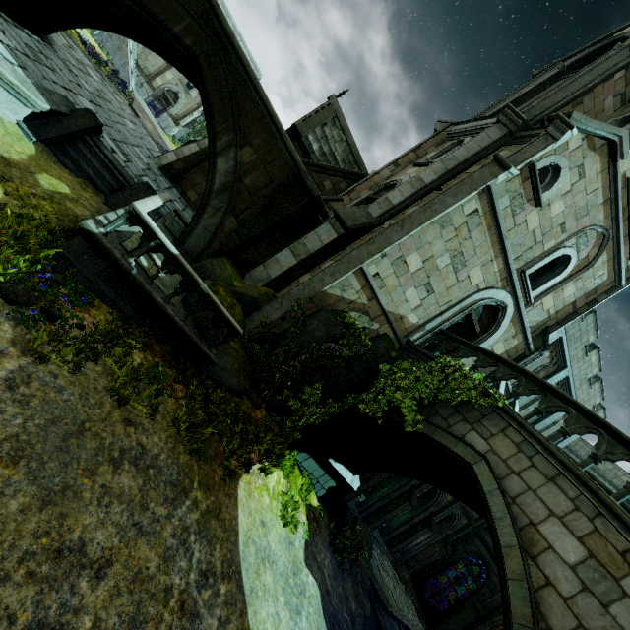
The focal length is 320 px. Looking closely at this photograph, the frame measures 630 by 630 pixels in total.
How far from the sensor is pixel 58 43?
12.0 metres

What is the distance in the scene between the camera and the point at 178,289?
7242mm

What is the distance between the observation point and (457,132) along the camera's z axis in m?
13.9

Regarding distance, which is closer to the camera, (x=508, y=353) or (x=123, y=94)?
(x=508, y=353)

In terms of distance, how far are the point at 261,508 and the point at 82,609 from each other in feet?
14.9

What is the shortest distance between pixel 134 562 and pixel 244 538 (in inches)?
109

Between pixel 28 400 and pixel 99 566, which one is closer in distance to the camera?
pixel 99 566

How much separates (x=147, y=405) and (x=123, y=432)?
63cm

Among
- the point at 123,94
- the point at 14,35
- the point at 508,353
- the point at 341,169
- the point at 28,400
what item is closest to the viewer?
the point at 28,400

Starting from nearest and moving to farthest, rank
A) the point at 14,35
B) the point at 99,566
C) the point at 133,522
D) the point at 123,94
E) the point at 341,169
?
the point at 99,566
the point at 133,522
the point at 14,35
the point at 341,169
the point at 123,94

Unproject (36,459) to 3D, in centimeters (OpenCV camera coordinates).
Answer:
(-363, 188, 411)

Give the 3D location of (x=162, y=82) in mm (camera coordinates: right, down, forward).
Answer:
(-16250, -24874, 33656)

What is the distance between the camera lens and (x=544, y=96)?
1180 cm

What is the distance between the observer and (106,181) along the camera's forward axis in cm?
947

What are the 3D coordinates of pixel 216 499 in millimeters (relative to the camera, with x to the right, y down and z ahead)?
(-2034, 3795, 6477)

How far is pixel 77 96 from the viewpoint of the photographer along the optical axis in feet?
33.9

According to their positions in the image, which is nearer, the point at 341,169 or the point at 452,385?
the point at 452,385

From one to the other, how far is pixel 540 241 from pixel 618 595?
9.95m

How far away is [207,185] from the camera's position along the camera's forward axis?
9.97m

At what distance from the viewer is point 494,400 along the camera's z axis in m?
7.71

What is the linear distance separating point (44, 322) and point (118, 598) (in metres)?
4.19

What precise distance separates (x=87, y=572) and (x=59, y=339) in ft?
11.3

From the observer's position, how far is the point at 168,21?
8.14m
